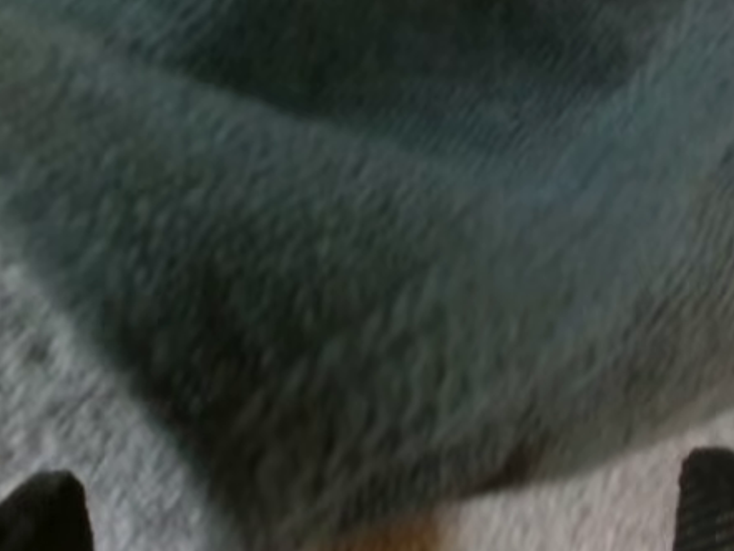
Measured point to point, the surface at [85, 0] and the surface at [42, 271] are 5cm apart.
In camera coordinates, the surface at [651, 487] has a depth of 18cm.
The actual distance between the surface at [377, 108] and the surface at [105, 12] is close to 5cm.
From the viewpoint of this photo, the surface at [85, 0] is 17cm away.
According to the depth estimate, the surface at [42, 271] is 16cm from the camera.
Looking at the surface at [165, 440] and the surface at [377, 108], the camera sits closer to the surface at [165, 440].
